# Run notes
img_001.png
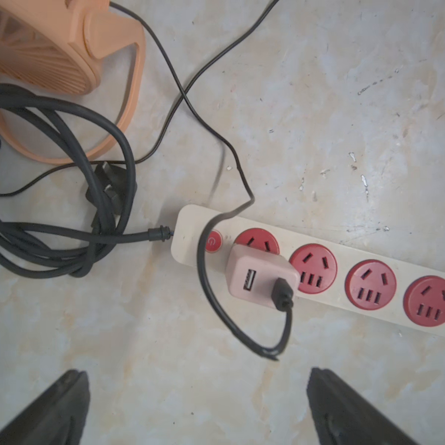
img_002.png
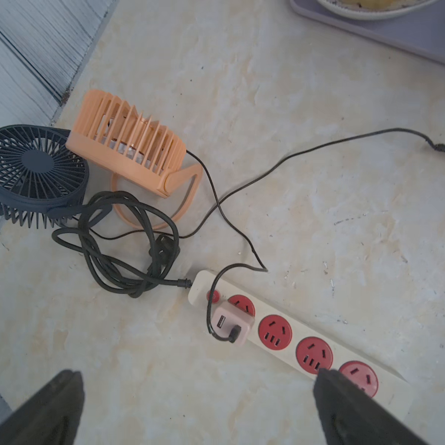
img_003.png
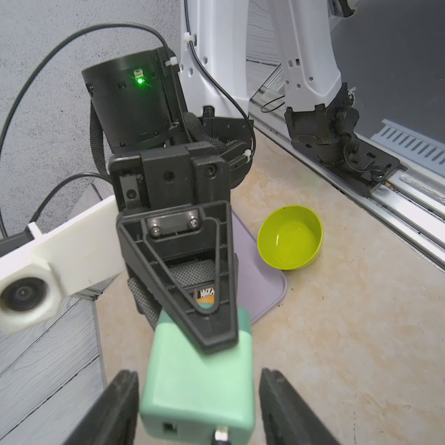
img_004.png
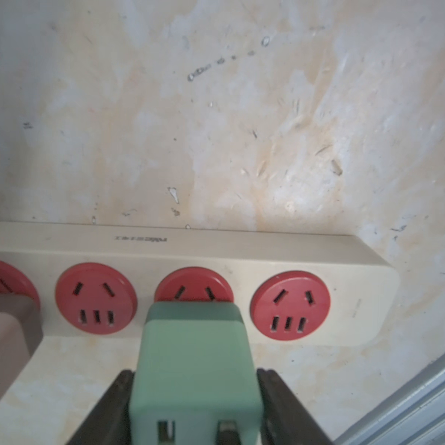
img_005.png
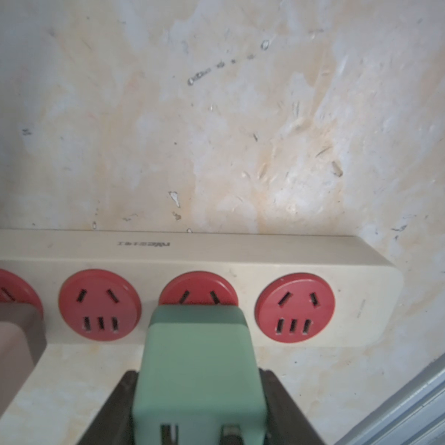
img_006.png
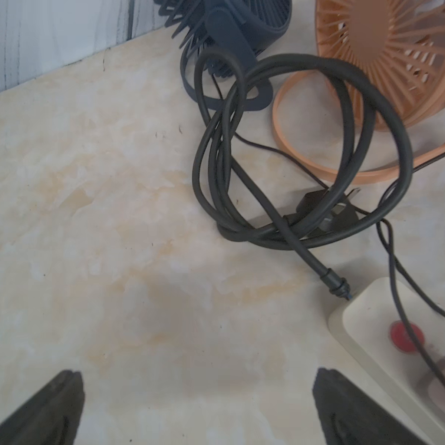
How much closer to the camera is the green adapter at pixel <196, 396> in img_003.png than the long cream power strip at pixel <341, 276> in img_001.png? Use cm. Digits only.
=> 10.8
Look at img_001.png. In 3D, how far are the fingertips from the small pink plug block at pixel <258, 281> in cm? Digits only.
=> 7.4
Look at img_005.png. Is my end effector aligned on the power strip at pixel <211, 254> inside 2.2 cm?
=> no
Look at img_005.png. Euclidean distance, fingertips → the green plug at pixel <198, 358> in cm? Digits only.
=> 1.7
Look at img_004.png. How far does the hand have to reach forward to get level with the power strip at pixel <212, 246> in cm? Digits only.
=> 3.8
